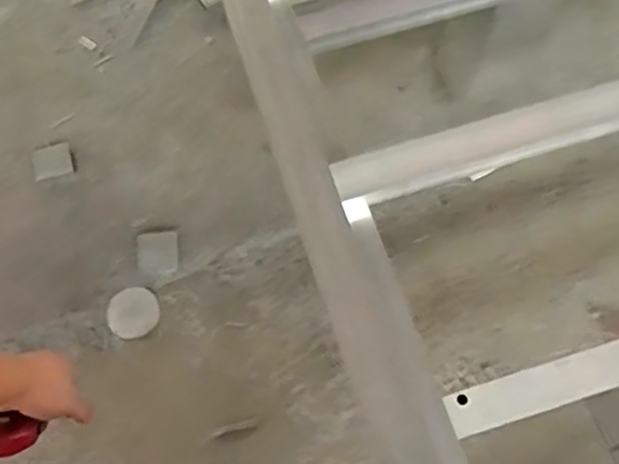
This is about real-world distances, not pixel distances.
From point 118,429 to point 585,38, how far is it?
1.476 meters

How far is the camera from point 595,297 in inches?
59.79

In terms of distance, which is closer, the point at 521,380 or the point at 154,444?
the point at 521,380

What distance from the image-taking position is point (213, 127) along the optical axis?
5.522 feet

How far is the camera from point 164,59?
1793 millimetres

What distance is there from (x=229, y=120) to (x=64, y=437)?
0.816 meters

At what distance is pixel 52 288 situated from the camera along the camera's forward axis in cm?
154.7

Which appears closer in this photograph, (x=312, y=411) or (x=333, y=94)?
(x=312, y=411)

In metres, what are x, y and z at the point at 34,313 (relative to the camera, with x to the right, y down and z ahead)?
(-0.622, 0.184, 1.530)

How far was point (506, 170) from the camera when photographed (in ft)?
5.414

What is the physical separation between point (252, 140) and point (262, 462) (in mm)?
738

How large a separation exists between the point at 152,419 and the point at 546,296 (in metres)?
0.893

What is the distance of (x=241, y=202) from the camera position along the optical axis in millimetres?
1621

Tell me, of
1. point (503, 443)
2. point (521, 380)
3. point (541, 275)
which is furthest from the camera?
point (541, 275)

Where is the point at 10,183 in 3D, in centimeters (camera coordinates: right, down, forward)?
(-73.3, -12.0, 166.0)

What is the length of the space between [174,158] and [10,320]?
53.1cm

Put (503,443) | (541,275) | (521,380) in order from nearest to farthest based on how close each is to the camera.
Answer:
(521,380) → (503,443) → (541,275)

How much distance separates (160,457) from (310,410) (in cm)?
32.5

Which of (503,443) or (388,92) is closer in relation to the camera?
(503,443)

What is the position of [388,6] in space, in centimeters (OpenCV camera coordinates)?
(14.2, -40.8, 124.8)

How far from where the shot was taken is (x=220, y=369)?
147.0cm

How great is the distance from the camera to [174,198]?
165.4 cm

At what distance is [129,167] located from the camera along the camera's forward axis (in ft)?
5.490
